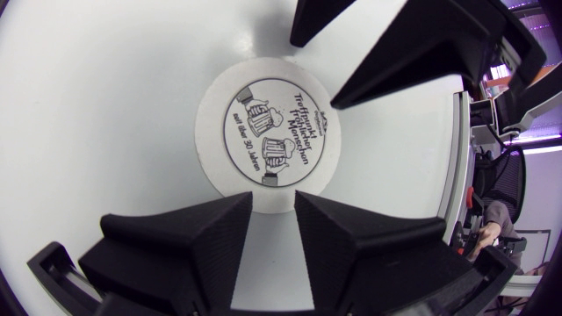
> Camera-to-pixel column 386, row 32 range? Reply in plain English.
Along the camera's viewing axis, pixel column 386, row 32 is 6 cm out.
> Please tell me the depth of pixel column 372, row 78 as seen from the camera. Reply in plain English.
Judging by eye, pixel column 372, row 78 is 7 cm from the camera.
> how far pixel column 253, row 52 from pixel column 173, row 161
Reply in plain English.
The direct distance between pixel column 253, row 52 and pixel column 173, row 161 works out to 9 cm.
> Pixel column 253, row 52: less than 6 cm from camera? Reply YES or NO.
NO.
